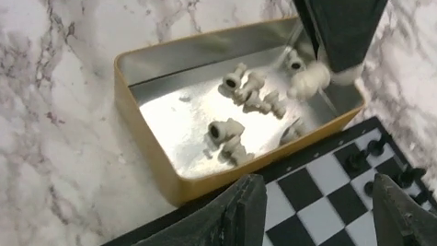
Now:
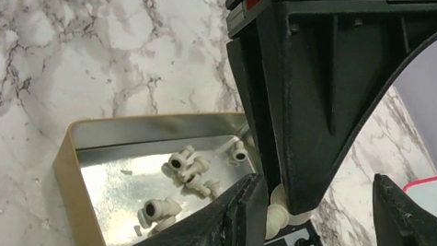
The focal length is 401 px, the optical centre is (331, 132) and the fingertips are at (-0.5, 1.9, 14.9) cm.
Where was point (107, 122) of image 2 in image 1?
[150, 50]
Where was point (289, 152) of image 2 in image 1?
[316, 5]
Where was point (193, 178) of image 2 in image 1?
[251, 95]
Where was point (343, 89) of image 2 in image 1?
out of view
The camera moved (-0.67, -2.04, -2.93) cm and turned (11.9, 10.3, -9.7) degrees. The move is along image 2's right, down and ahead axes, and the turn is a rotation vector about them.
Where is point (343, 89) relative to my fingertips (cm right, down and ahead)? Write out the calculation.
In image 1: out of view, so can't triangulate
Depth ≈ 16.5 cm
Right of the camera = (x − centre x) × depth ÷ focal length = (343 − 331) × 16.5 ÷ 401 = 0.5 cm
Down from the camera = (y − centre y) × depth ÷ focal length = (89 − 132) × 16.5 ÷ 401 = -1.8 cm
From the fingertips = (right, down, depth) − fingertips = (0.5, -1.8, 16.5) − (-0.5, 1.9, 14.9) = (1.0, -3.7, 1.6) cm
Is that point where the fingertips would close? no
